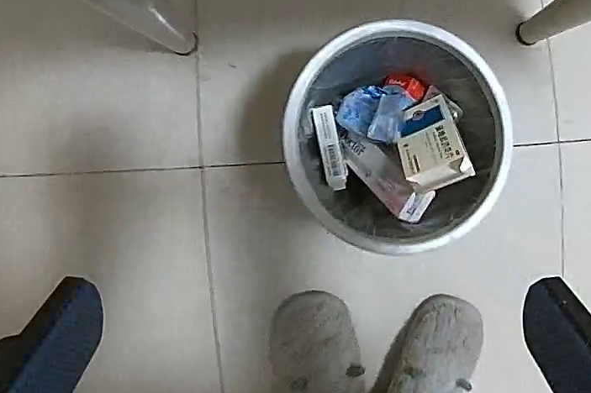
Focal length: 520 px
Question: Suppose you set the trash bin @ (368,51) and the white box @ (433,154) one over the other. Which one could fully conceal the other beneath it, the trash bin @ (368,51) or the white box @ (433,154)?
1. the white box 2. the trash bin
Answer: 2

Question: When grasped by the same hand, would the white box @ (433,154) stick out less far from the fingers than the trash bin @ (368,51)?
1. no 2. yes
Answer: 2

